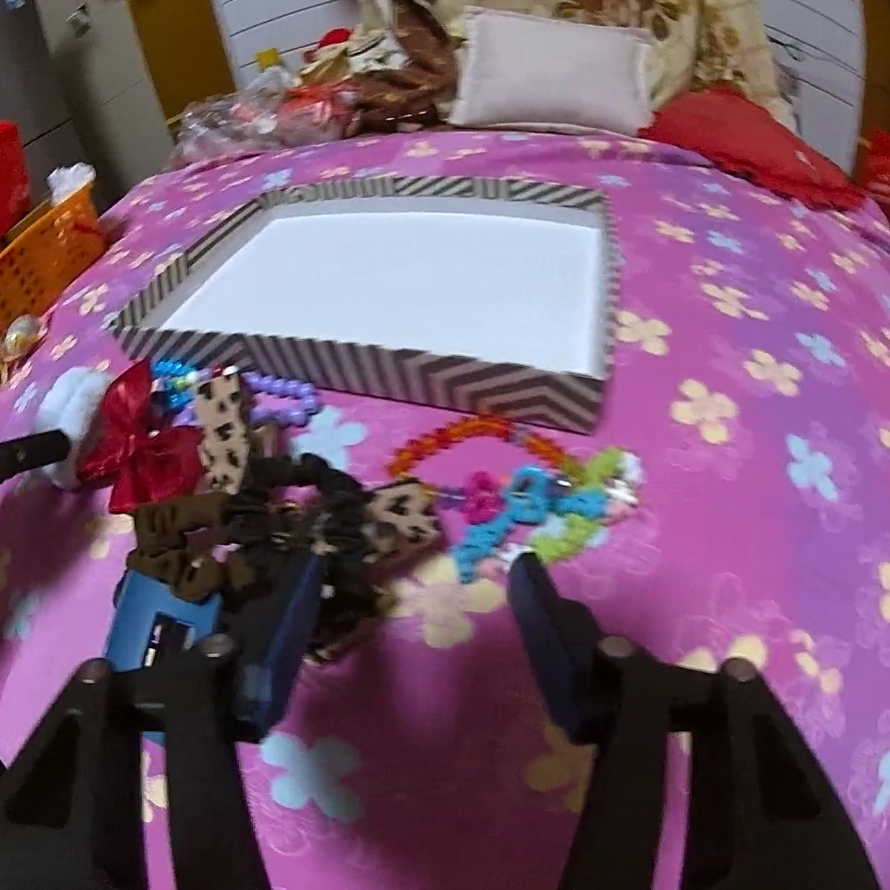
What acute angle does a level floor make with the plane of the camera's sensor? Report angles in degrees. approx. 37 degrees
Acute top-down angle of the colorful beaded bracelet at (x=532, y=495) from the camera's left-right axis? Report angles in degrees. approx. 21 degrees
